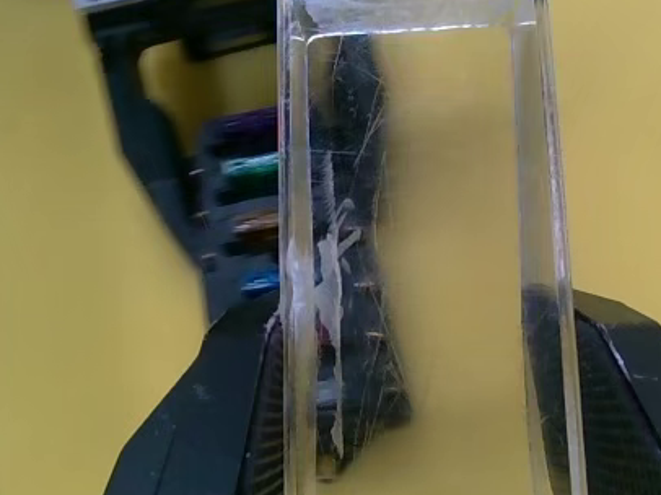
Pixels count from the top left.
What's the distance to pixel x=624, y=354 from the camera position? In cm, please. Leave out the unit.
7.0
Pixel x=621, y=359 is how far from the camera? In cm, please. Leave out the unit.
6.9
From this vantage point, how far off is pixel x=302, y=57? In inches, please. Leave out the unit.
4.2
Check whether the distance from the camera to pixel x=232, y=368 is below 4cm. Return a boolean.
False
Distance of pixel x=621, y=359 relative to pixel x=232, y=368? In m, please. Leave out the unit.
0.043
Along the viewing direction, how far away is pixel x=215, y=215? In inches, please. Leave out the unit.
6.7
